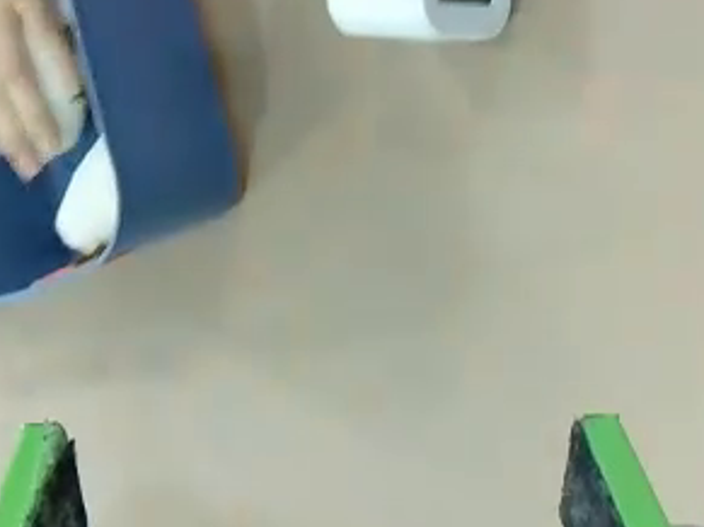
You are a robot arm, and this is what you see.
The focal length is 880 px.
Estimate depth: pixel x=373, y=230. 44.1 cm
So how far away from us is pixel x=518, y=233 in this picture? 39.1 cm
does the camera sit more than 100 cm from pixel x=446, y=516 nope
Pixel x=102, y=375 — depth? 62.0 cm
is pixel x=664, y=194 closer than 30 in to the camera yep
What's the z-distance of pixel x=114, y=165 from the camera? 40.6 cm
